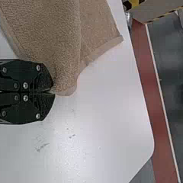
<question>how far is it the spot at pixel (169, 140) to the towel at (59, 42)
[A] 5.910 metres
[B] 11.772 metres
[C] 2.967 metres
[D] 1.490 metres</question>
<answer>C</answer>
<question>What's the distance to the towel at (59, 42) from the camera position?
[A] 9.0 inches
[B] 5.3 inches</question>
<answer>A</answer>
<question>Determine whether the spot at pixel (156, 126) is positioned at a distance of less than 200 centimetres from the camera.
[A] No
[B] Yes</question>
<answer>A</answer>
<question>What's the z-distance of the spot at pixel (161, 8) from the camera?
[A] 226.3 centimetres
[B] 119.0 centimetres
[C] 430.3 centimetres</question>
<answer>A</answer>
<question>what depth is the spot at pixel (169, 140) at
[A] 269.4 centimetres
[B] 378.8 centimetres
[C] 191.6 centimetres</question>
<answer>A</answer>
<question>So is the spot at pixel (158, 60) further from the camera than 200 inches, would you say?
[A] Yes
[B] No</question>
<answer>B</answer>
